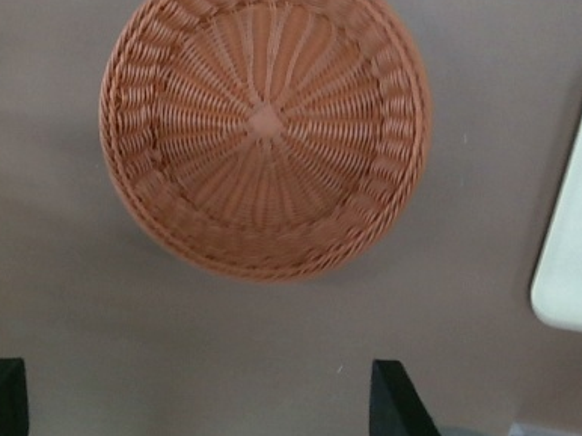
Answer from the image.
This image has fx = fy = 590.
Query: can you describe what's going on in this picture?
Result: a round, reddish-brown woven basket sits empty on a plain grey-brown surface, seen from above. part of a pale object with a rounded corner pokes in at the right edge, and dark gripper parts show along the bottom.
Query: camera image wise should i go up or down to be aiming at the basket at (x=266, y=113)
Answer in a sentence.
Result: To face the basket at (x=266, y=113) head-on, the arm should shift in its camera frame up.
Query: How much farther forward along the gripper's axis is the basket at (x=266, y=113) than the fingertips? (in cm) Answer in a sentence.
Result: The along-axis distance from the fingertips to the basket at (x=266, y=113) works out to 41.3 cm.
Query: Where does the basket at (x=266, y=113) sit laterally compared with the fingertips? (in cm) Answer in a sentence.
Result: The off-center distance of the basket at (x=266, y=113) from the gripper centerline is 3.3 cm right.
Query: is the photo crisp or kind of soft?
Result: it's a bit soft and grainy, though the main shapes are still easy to make out.
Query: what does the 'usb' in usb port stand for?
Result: universal serial bus
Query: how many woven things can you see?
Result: there's just one, a round basket.
